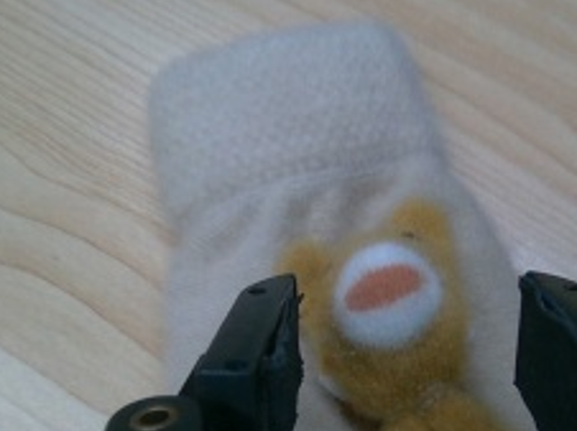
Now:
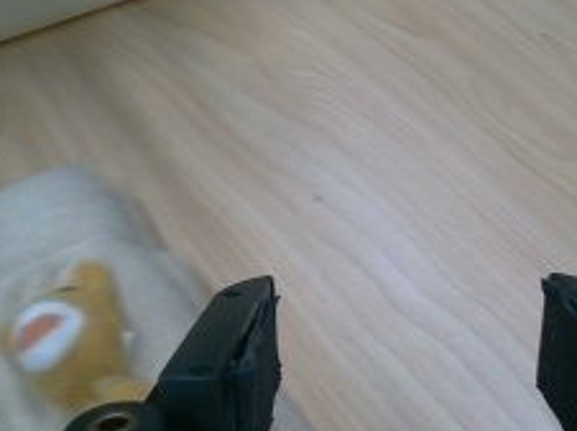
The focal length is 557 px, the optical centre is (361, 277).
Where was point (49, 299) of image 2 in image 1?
moved
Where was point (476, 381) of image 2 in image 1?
[99, 319]
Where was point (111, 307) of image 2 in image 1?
moved
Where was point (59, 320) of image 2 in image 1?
moved
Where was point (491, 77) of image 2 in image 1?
out of view
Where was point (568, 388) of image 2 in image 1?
on the gripper
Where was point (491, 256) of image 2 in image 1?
[110, 118]
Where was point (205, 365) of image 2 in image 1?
on the gripper
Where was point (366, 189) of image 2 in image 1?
out of view
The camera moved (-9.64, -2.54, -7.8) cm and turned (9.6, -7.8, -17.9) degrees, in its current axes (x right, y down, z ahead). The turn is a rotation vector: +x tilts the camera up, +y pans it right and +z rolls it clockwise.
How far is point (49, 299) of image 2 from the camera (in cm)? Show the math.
In image 1: it moved, so can't triangulate
Depth by eye ≈ 17.2 cm
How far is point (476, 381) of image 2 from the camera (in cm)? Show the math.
In image 1: (99, 319)
Lens distortion: small
Corrected for the turn = (99, 319) rotated by (-9.6, 7.8, 17.9) degrees = (168, 340)
Disparity in x = 168 − 476 = -308 px
Pixels from centre = 168 − 361 = -193 px
Depth = (focal length × move right − pixels from centre × move ahead) ÷ disparity = (557 × (-9.64) − (-193) × (-7.8)) ÷ (-308) = (-5369.48 − 1505.4) ÷ (-308) = -6874.88 ÷ (-308) = 22.3 cm
